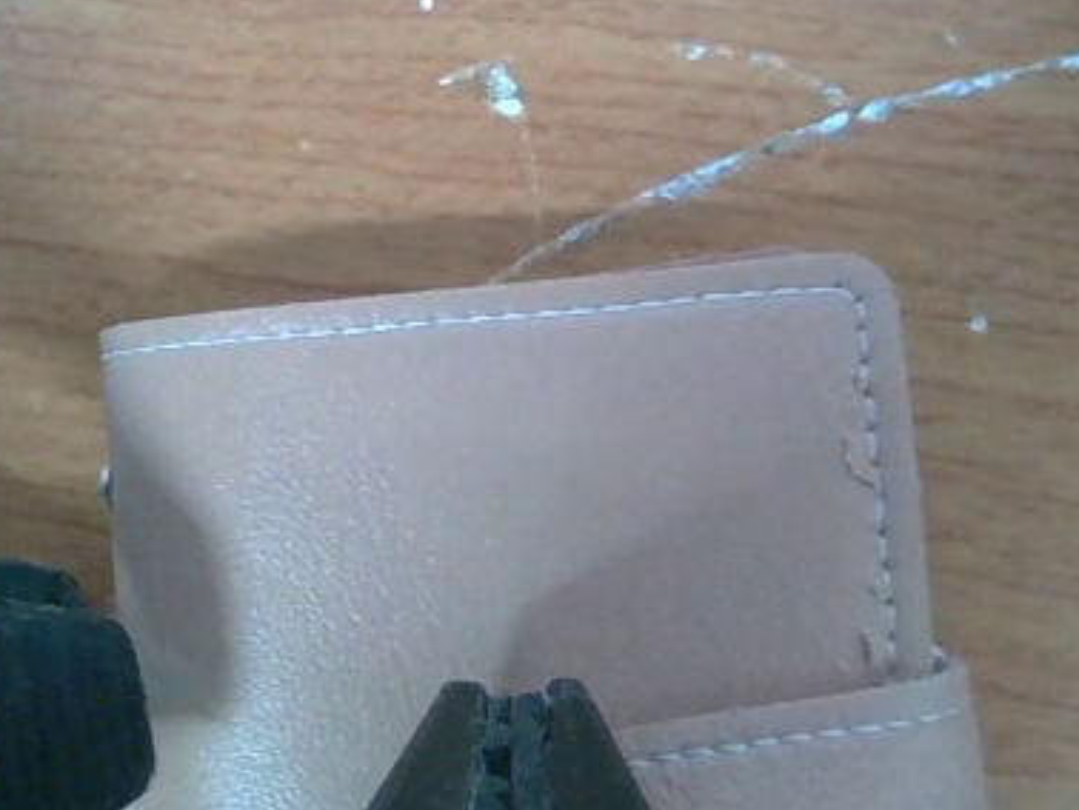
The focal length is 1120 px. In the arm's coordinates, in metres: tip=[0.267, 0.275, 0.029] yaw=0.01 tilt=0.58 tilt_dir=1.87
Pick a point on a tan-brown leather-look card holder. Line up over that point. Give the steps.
Tan-brown leather-look card holder: pixel (637, 483)
Spot straight below the gripper: (561, 680)
Offset right in the picture ≈ 0.010 m
Offset up in the picture ≈ 0.021 m
Picture right, in the arm's axes = (cos(yaw), sin(yaw)) = (cos(0.01), sin(0.01)) = (1.000, 0.010)
Picture up, in the arm's axes = (-sin(yaw), cos(yaw)) = (-0.010, 1.000)
Move = offset right * picture right + offset up * picture up = 0.010 * (1.000, 0.010) + 0.021 * (-0.010, 1.000) = (0.010, 0.021) m
New position = tip + move = (0.267, 0.275) + (0.010, 0.021) = (0.277, 0.296) m
Length of the move = sqrt(0.010^2 + 0.021^2) = 0.023 m
Already lined up (within 0.02 m)? 0.023 >= 0.02, so no
